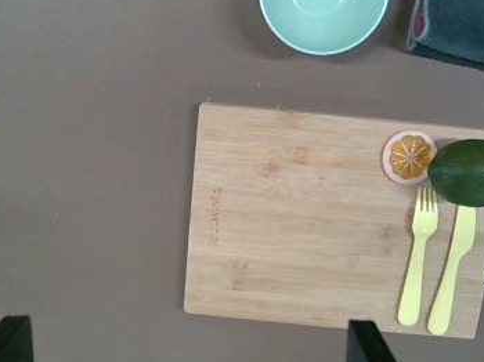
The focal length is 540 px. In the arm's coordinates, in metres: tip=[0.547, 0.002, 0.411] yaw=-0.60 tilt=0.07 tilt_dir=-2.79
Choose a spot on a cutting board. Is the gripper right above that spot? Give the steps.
Cutting board: pixel (302, 224)
Where the gripper would land: (232, 128)
Gap right in the picture: about 0.075 m
Gap up in the picture: about -0.104 m
Picture right, in the arm's axes = (cos(yaw), sin(yaw)) = (cos(-0.60), sin(-0.60)) = (0.825, -0.565)
Picture up, in the arm's axes = (-sin(yaw), cos(yaw)) = (0.565, 0.825)
Move = gap right * picture right + gap up * picture up = 0.075 * (0.825, -0.565) + (-0.104) * (0.565, 0.825) = (0.003, -0.128) m
Target = tip + move = (0.547, 0.002) + (0.003, -0.128) = (0.550, -0.126) m
Distance to move = sqrt(0.003^2 + (-0.128)^2) = 0.128 m
Lined up (within 0.02 m)? 0.128 >= 0.02, so no
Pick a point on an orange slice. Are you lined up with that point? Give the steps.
Orange slice: pixel (407, 155)
Where the gripper would land: (232, 128)
Gap right in the picture: about 0.180 m
Gap up in the picture: about -0.028 m
Picture right, in the arm's axes = (cos(yaw), sin(yaw)) = (cos(-0.60), sin(-0.60)) = (0.825, -0.565)
Picture up, in the arm's axes = (-sin(yaw), cos(yaw)) = (0.565, 0.825)
Move = gap right * picture right + gap up * picture up = 0.180 * (0.825, -0.565) + (-0.028) * (0.565, 0.825) = (0.133, -0.125) m
Target = tip + move = (0.547, 0.002) + (0.133, -0.125) = (0.680, -0.123) m
Distance to move = sqrt(0.133^2 + (-0.125)^2) = 0.183 m
Lined up (within 0.02 m)? 0.183 >= 0.02, so no
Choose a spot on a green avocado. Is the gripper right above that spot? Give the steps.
Green avocado: pixel (473, 173)
Where the gripper would land: (232, 128)
Gap right in the picture: about 0.227 m
Gap up in the picture: about -0.034 m
Picture right, in the arm's axes = (cos(yaw), sin(yaw)) = (cos(-0.60), sin(-0.60)) = (0.825, -0.565)
Picture up, in the arm's axes = (-sin(yaw), cos(yaw)) = (0.565, 0.825)
Move = gap right * picture right + gap up * picture up = 0.227 * (0.825, -0.565) + (-0.034) * (0.565, 0.825) = (0.168, -0.156) m
Target = tip + move = (0.547, 0.002) + (0.168, -0.156) = (0.715, -0.154) m
Distance to move = sqrt(0.168^2 + (-0.156)^2) = 0.229 m
Lined up (within 0.02 m)? 0.229 >= 0.02, so no
